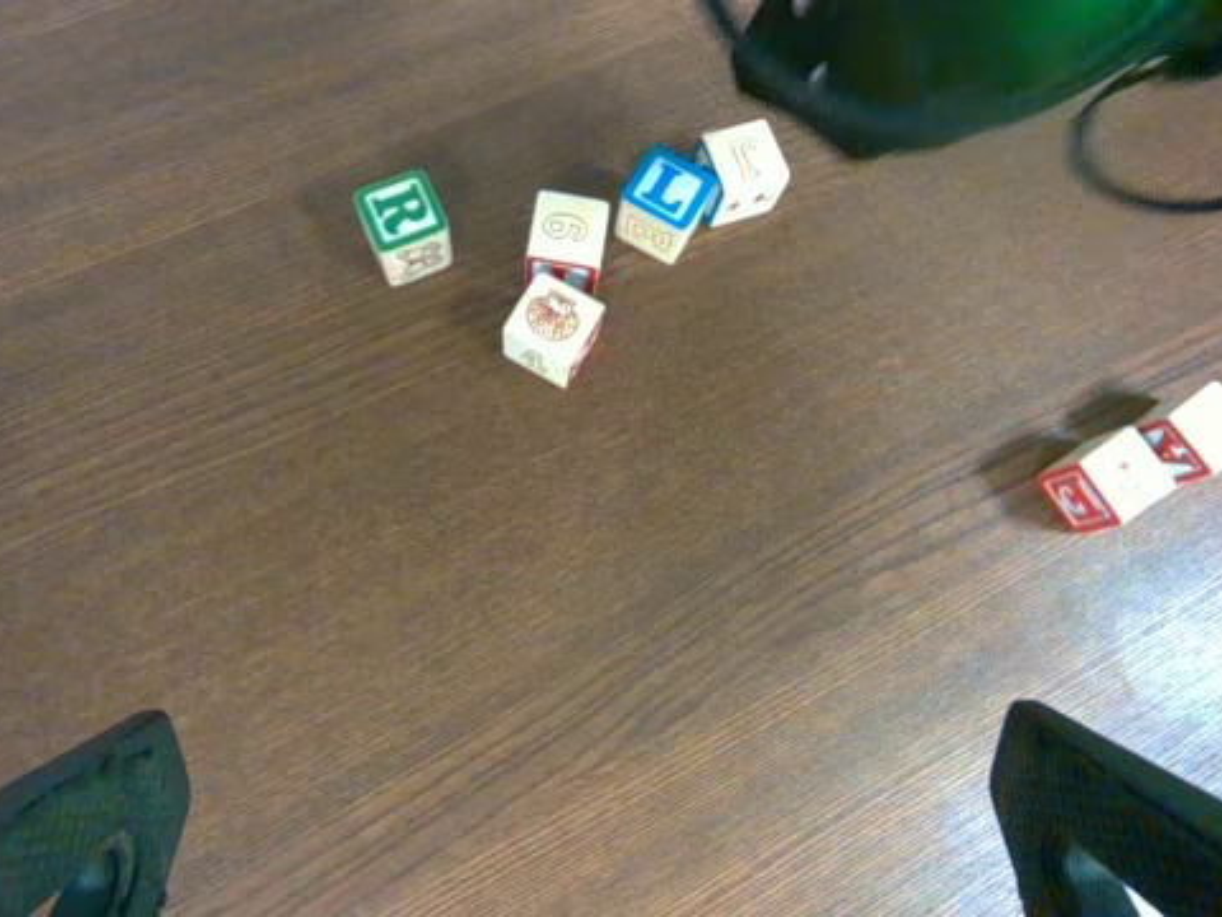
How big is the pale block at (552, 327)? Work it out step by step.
True size: about 3.5 cm
Opposite edges: (530, 367), (574, 289)
Size in the image = sqrt((574 - 530)^2 + (367 - 289)^2) = 90 px
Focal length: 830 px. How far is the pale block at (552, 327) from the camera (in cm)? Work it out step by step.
Distance from the camera = focal length * true size / size in the image = 830 * 3.5 / 90 = 32.3 cm
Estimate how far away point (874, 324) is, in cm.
36.9
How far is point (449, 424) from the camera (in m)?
0.341
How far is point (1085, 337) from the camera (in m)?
0.377
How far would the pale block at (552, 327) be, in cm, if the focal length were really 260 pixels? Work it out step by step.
Distance from the camera = focal length * true size / size in the image = 260 * 3.5 / 90 = 10.1 cm
